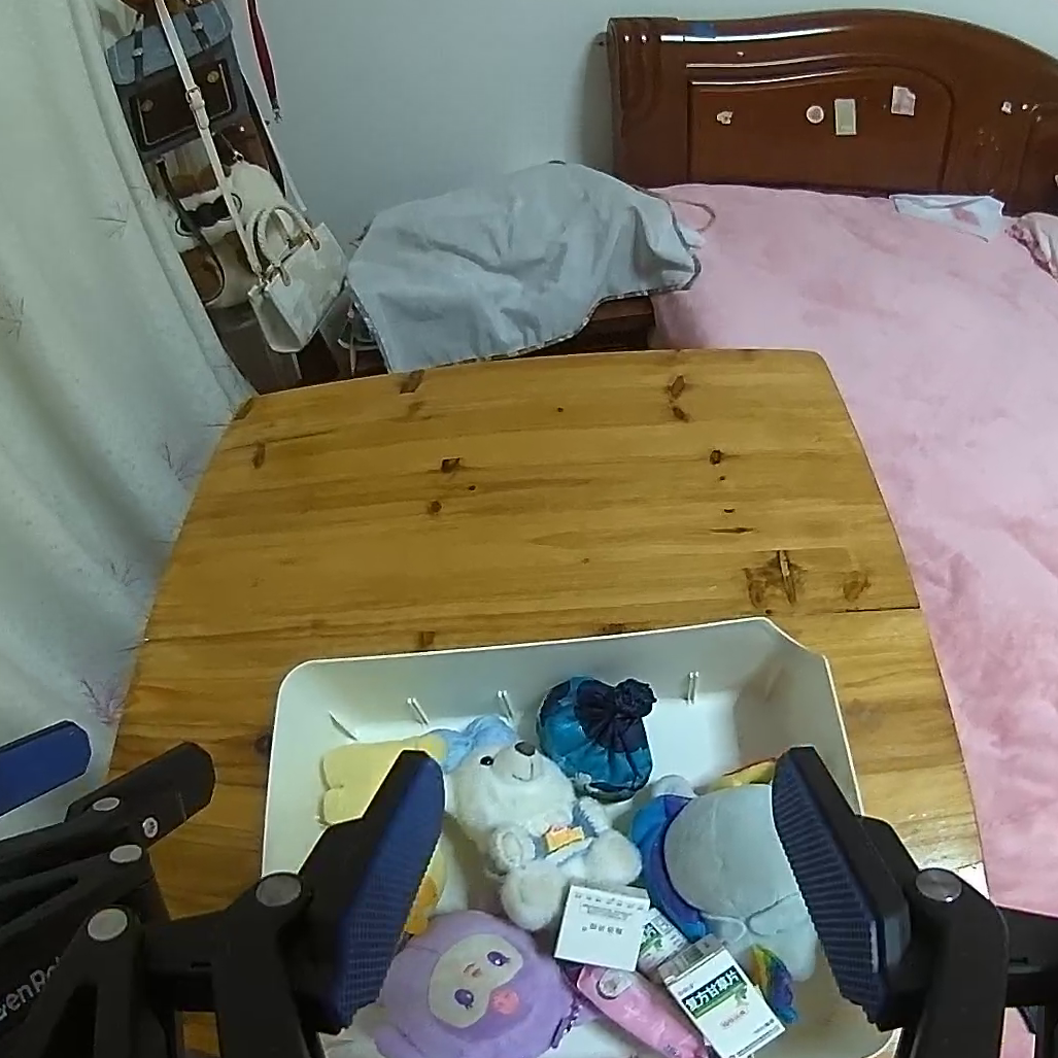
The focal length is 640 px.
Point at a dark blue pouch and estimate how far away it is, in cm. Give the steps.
Pixel: (591, 730)
Opposite edges: (593, 795), (597, 680)
Size in the image = sqrt((597 - 593)**2 + (795 - 680)**2) = 115 px
Physical size ~ 6.8 cm
Depth = focal length * physical size / size in the image = 640 * 6.8 / 115 = 37.8 cm
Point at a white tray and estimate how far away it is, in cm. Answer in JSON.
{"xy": [763, 697], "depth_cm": 40.1}
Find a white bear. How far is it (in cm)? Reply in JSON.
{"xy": [546, 838], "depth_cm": 31.4}
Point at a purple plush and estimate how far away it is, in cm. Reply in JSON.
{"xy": [472, 995], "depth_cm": 25.6}
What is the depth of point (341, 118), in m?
0.899
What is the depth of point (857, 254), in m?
0.963
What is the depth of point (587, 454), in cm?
54.3
